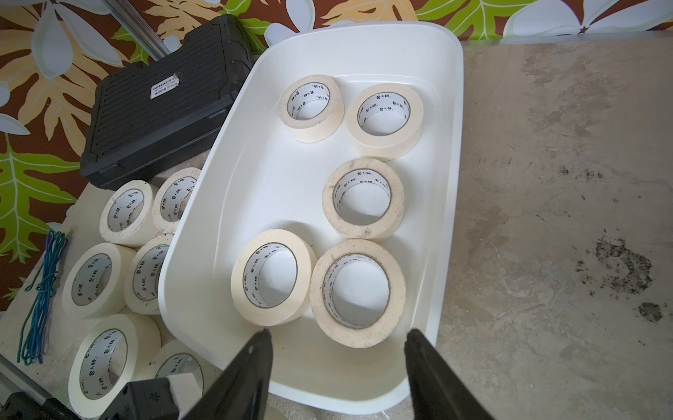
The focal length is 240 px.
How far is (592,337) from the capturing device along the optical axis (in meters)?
0.245

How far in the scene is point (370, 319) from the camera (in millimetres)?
297

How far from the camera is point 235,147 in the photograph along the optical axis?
0.378 m

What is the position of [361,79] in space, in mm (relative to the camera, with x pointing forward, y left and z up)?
(432, -49, 223)

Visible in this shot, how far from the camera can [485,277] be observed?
28.8 cm

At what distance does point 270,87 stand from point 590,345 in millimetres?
537

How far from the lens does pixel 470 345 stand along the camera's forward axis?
26.7 cm

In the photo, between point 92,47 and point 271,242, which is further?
point 92,47

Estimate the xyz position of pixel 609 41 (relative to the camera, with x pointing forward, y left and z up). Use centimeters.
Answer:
(36.0, -42.0, 24.0)

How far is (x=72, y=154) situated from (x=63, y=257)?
0.236m

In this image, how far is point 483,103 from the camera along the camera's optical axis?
14.72 inches

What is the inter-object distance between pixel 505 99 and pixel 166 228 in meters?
0.576

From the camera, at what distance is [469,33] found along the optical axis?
445mm

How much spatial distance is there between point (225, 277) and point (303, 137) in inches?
9.77

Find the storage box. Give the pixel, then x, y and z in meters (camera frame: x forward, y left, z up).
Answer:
(247, 174), at (0.404, 0.149, 0.056)

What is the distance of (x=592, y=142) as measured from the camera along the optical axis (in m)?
0.312

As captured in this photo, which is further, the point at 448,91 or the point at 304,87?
the point at 304,87

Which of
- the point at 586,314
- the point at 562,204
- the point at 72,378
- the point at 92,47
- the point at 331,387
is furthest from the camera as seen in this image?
the point at 92,47
